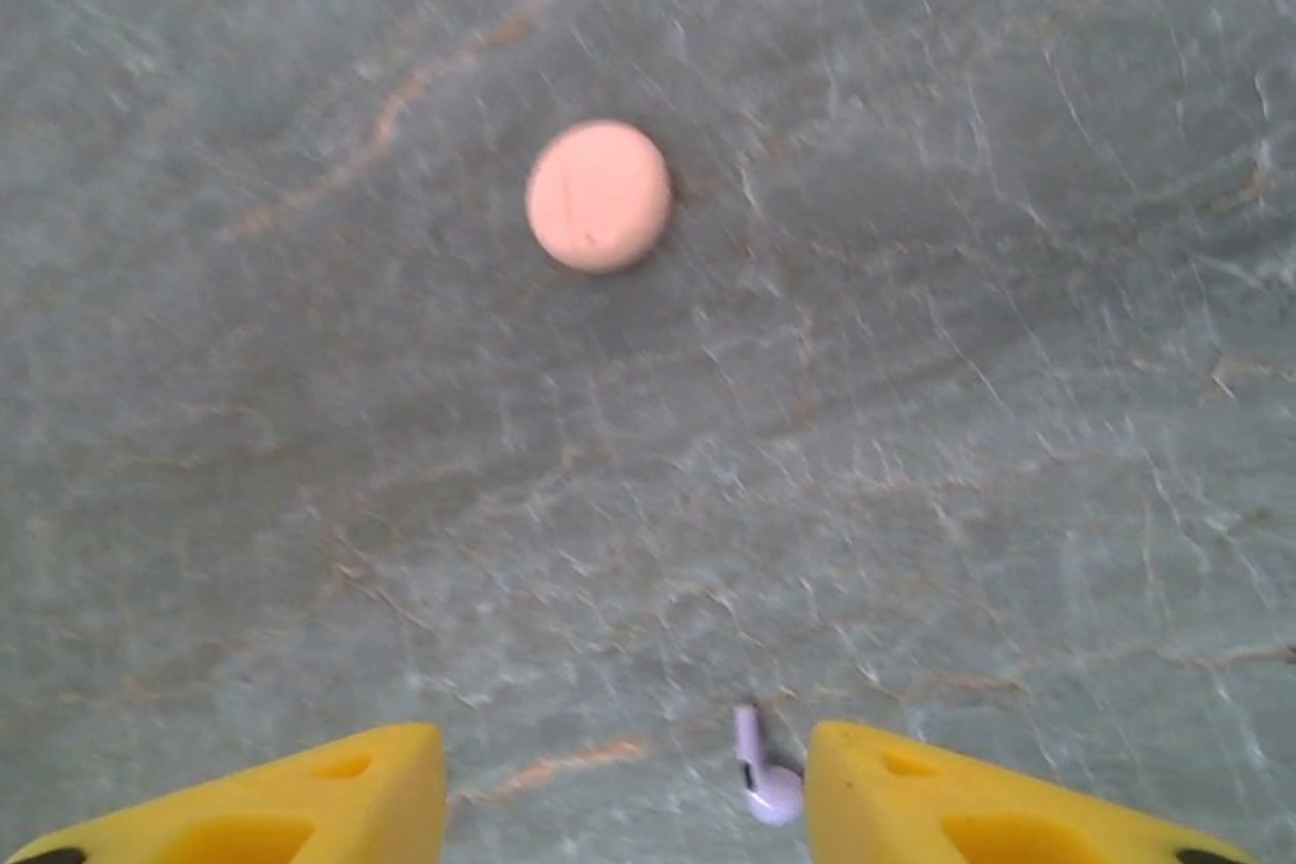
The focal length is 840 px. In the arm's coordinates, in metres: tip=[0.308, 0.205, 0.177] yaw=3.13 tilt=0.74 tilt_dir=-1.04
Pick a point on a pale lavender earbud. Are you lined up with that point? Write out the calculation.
Pale lavender earbud: at (771, 784)
Going straight down, the gripper lands at: (868, 651)
Offset right in the image ≈ -0.028 m
Offset up in the image ≈ -0.037 m
Image right, in the arm's axes = (cos(yaw), sin(yaw)) = (cos(3.13), sin(3.13)) = (-1.000, 0.012)
Image up, in the arm's axes = (-sin(yaw), cos(yaw)) = (-0.012, -1.000)
Move = offset right × image right + offset up × image up = -0.028 × (-1.000, 0.012) + (-0.037) × (-0.012, -1.000) = (0.028, 0.037) m
New position = tip + move = (0.308, 0.205) + (0.028, 0.037) = (0.336, 0.242) m
Distance to move = √(0.028² + 0.037²) = 0.046 m
Lined up (within 0.02 m)? 0.046 ≥ 0.02, so no
